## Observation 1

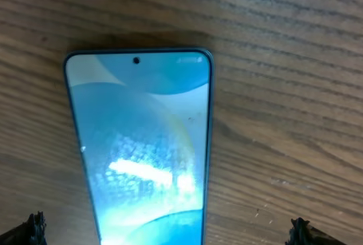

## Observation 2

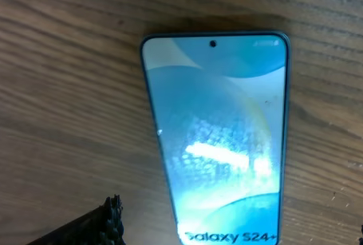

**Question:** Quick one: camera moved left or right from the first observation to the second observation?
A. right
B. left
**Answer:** B.

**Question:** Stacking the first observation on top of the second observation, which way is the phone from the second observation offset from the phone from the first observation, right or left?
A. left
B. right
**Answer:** B.

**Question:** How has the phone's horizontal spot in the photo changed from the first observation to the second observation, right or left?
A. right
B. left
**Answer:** A.

